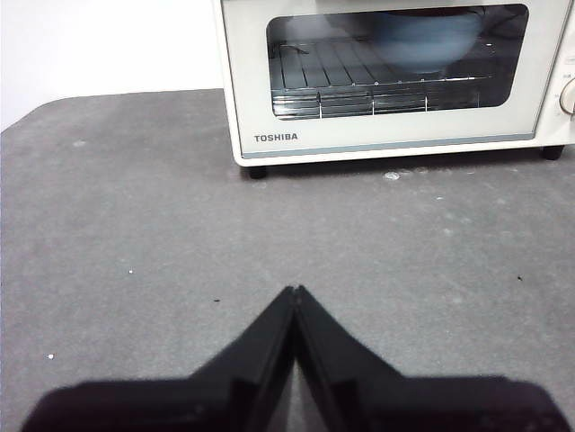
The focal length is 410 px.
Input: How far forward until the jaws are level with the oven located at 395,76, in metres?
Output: 0.285 m ahead.
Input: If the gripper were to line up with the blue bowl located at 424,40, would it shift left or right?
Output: The answer is right.
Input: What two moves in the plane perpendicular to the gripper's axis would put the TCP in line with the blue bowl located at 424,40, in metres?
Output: You'd move 0.111 m to the right and 0.089 m up.
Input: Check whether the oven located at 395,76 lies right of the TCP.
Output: Yes.
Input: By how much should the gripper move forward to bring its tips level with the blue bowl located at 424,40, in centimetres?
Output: 27.8 cm more.
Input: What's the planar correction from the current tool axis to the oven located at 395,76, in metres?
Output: To center the oven located at 395,76 on the tool axis, the gripper moves 0.090 m to the right and 0.060 m up.
